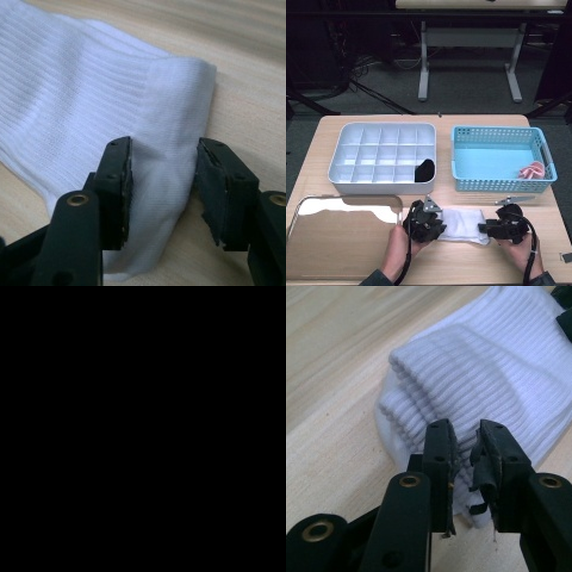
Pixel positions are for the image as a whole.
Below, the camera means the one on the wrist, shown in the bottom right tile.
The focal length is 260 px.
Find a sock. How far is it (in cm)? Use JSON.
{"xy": [511, 369], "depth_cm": 12.7}
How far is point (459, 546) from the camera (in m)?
0.117
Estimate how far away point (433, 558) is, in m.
0.114
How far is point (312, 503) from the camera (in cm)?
11.5
